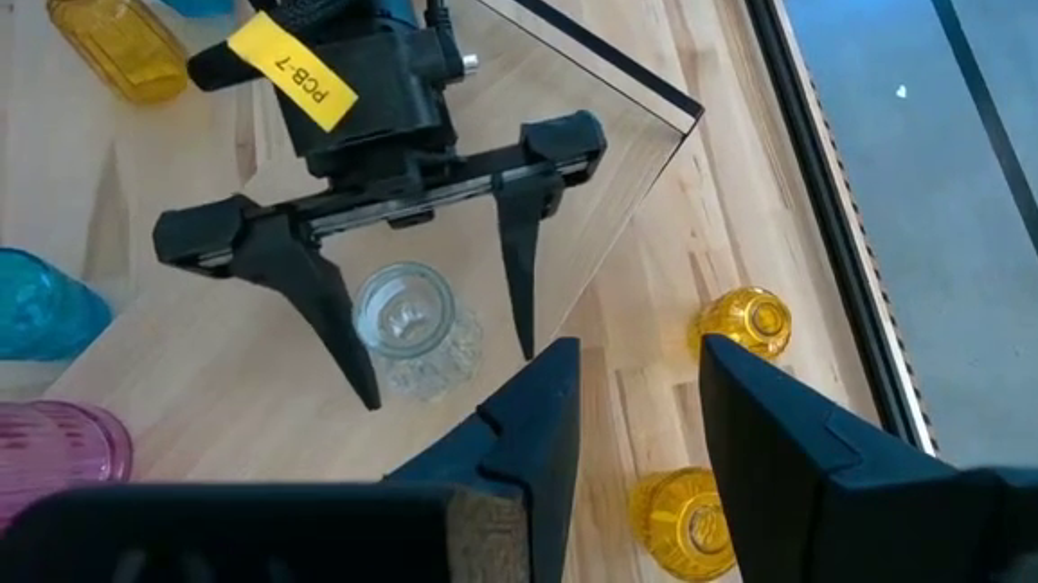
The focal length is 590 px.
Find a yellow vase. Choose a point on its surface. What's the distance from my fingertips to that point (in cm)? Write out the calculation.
Where the fingertips would meet: pixel (643, 358), depth ~ 10.9 cm
Yellow vase: pixel (105, 22), depth ~ 41.1 cm
Ahead = object depth - fingertip depth = 41.1 - 10.9 = 30.2 cm
Right of the fingertips ~ -35.3 cm
Down from the fingertips ~ -18.7 cm
Total distance = sqrt(ahead**2 + right**2 + down**2) = sqrt(30.2**2 + (-35.3)**2 + (-18.7)**2) = 50.1 cm
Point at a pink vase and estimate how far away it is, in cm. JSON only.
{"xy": [65, 441], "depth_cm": 24.2}
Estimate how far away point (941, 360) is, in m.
1.520
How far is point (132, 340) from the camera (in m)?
0.300
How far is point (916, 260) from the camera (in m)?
1.596
